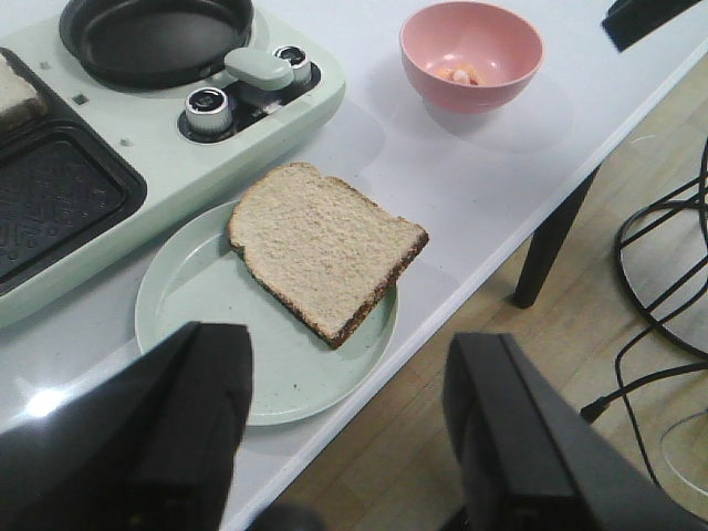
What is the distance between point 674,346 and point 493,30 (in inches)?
42.88

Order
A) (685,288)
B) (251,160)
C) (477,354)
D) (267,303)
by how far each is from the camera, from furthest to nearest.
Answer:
(685,288) > (251,160) > (267,303) > (477,354)

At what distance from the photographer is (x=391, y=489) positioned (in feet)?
3.504

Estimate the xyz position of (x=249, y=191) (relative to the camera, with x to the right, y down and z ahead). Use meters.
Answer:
(-0.083, -0.039, 0.427)

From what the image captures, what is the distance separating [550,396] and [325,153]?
1.405ft

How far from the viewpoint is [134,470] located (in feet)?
0.242

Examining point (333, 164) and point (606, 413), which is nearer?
point (333, 164)

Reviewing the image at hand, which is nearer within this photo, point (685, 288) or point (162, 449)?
point (162, 449)

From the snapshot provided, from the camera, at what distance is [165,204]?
391mm

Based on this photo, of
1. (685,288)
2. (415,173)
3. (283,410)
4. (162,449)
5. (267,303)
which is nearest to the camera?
(162,449)

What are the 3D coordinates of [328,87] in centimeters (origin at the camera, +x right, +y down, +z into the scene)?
(-2.3, -13.1, 46.6)

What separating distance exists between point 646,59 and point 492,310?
84.0 cm

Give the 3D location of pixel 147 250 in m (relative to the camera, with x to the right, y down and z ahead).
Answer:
(-0.163, 0.008, 0.429)

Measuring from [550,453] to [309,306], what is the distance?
0.315 m

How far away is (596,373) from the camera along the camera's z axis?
126.4 centimetres

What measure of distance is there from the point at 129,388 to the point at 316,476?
1088 millimetres

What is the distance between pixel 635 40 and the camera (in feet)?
0.969

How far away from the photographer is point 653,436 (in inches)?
46.74

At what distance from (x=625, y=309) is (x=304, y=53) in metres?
1.207

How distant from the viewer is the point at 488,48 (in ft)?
1.826

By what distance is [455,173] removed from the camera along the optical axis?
1.616 feet

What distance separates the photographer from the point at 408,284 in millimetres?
426
